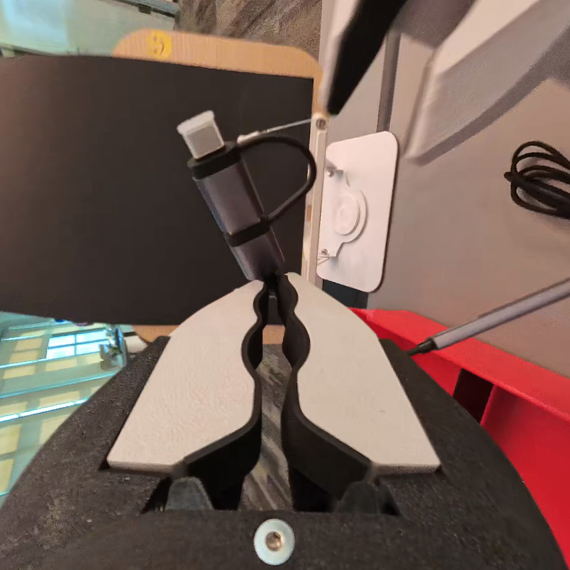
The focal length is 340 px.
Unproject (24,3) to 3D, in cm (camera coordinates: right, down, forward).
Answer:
(-237.9, -254.5, 323.0)

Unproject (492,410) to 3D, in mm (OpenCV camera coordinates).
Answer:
(232, 143, 374)

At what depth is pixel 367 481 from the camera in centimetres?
6.0

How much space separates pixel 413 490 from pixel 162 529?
4.2 centimetres

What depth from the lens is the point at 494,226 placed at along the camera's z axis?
368 millimetres

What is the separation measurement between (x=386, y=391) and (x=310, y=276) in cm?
33.9

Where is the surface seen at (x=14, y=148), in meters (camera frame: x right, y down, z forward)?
(-0.304, -0.150, 0.386)

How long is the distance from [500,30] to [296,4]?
2224mm

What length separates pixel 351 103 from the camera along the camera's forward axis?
540 mm

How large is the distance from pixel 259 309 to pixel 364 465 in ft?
0.192

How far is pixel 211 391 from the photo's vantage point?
0.076 m

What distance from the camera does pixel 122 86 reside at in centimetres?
36.4

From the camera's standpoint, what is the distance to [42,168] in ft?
1.270

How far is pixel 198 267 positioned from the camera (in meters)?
0.412

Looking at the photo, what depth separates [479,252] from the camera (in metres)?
0.382

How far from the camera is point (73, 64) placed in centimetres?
35.8
